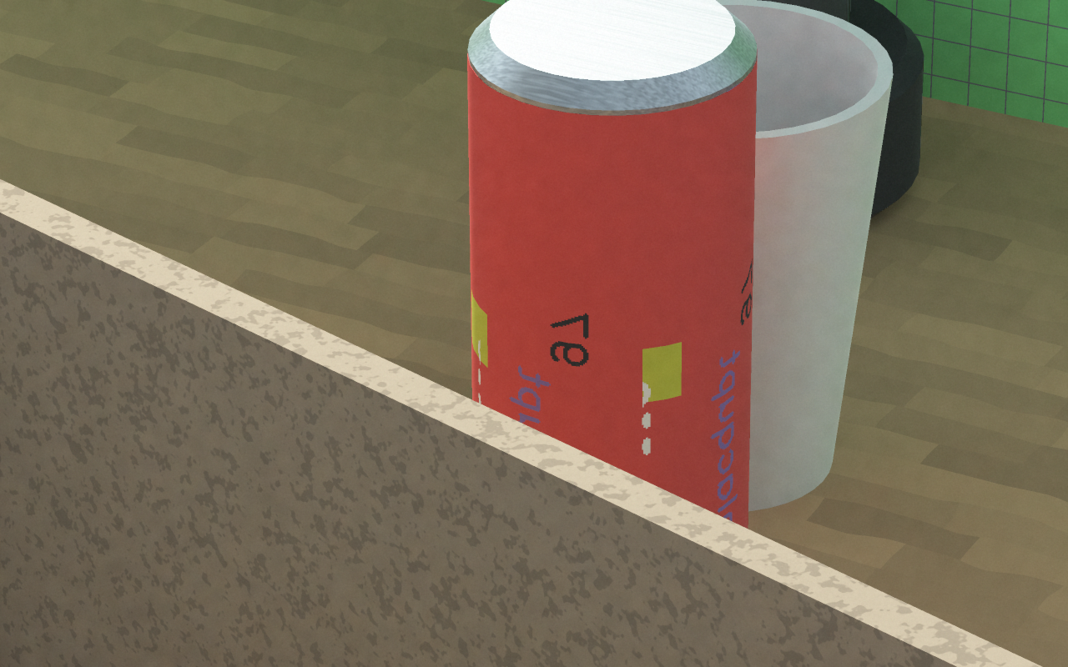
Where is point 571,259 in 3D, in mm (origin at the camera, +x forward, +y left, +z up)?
(829, -7, 13)

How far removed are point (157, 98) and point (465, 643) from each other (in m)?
0.49

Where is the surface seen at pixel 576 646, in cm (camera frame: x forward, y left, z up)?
(62.8, -0.6, -4.3)

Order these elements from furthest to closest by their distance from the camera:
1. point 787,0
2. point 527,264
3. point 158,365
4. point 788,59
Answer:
point 787,0, point 788,59, point 527,264, point 158,365

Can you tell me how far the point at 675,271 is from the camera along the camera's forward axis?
2.730 ft

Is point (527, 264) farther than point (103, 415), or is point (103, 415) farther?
point (527, 264)

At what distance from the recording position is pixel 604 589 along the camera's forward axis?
2.032 feet

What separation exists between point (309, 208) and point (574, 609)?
449 millimetres

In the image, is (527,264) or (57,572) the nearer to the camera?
(57,572)

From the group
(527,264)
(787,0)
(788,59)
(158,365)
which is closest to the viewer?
(158,365)

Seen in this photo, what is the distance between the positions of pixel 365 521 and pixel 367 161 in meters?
0.44

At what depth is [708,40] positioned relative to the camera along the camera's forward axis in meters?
0.83

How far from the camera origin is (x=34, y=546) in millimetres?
714

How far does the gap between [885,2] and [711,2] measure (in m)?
0.27

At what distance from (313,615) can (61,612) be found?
6.2 centimetres

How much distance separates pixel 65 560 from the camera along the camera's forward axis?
70.9 centimetres

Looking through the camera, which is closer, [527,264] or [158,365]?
[158,365]

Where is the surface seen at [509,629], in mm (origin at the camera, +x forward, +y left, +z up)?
(637, 3, -41)

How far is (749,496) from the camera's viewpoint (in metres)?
0.94

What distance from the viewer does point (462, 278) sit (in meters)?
1.03

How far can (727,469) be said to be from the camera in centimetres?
86.2

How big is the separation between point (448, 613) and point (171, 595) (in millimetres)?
63

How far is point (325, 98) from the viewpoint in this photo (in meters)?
1.12
